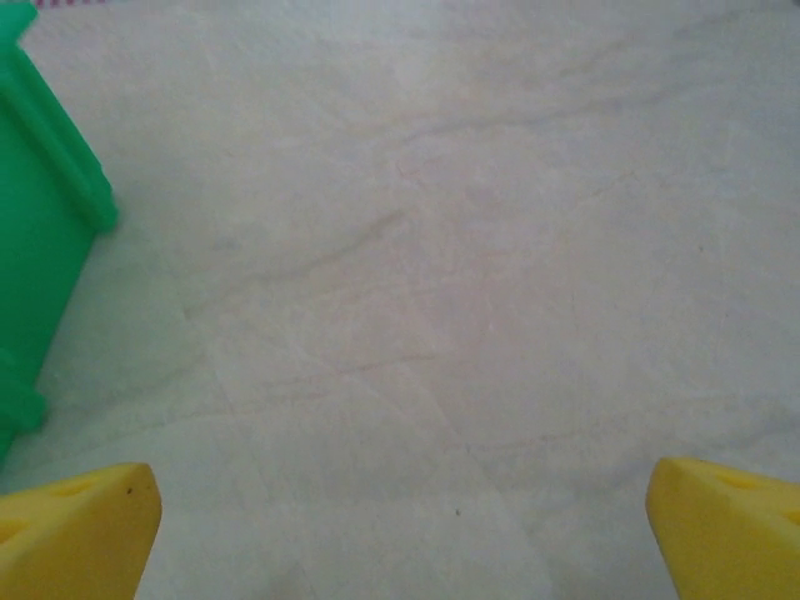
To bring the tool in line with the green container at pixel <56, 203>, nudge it left.
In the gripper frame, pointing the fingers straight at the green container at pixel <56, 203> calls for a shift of 12.7 cm left and 2.6 cm up.
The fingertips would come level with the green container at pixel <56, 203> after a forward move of 11.0 cm.
